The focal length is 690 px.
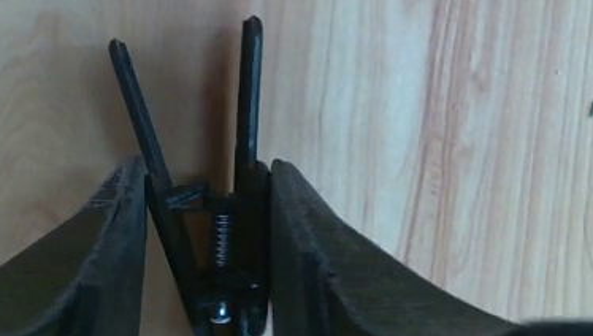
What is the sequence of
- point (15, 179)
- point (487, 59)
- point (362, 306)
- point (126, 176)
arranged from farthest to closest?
point (487, 59) > point (15, 179) > point (126, 176) > point (362, 306)

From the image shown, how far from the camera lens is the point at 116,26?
0.173 meters

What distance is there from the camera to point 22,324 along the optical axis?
0.066 metres

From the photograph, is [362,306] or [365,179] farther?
[365,179]

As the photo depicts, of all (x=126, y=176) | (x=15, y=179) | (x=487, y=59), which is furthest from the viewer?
(x=487, y=59)

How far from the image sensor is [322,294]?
0.086m

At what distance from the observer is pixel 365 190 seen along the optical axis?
19.0 centimetres

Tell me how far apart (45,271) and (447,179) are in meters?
0.132

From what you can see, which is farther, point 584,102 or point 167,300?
point 584,102

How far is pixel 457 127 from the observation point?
0.195 m

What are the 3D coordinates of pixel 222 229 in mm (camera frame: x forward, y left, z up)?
(162, 18, -14)

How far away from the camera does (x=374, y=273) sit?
9.2 cm

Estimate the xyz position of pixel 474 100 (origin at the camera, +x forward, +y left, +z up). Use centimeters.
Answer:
(19.5, -4.9, 1.9)

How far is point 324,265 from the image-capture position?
93 mm

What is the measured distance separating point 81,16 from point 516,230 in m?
0.132

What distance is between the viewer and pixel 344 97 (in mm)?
187

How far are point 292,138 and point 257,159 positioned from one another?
0.036 feet

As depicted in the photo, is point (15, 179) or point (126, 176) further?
point (15, 179)

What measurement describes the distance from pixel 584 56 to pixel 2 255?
16.8 cm

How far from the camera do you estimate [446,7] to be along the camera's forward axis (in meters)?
0.192

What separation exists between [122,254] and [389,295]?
0.036 meters

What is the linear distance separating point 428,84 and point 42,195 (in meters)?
0.108

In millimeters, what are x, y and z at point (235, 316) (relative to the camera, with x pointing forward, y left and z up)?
(171, 15, -36)
